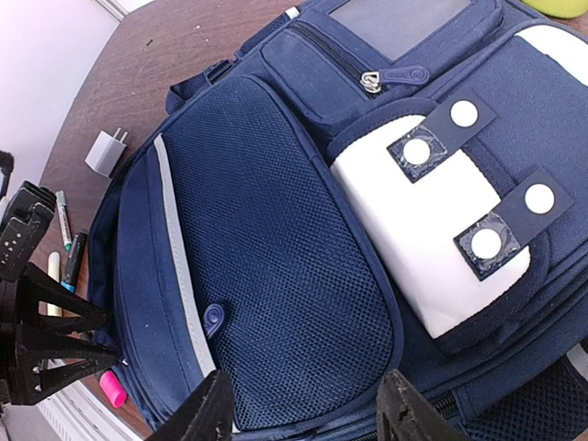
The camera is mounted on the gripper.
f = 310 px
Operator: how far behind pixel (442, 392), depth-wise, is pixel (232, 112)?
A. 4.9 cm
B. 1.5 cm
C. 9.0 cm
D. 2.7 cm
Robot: C
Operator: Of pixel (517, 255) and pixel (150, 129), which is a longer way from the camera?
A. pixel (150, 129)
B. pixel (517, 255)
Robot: A
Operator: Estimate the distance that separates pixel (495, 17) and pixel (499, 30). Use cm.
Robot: 0.9 cm
